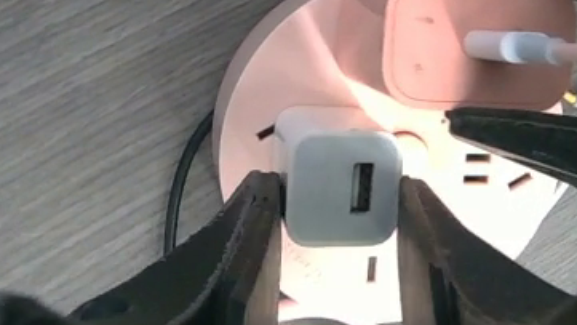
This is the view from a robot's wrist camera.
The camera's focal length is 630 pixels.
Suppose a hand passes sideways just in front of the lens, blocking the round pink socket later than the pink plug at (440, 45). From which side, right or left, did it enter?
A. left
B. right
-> B. right
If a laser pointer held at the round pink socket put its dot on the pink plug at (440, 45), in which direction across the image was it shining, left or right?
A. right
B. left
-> A. right
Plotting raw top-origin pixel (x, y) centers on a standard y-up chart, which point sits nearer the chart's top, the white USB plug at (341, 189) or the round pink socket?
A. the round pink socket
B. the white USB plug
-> B. the white USB plug
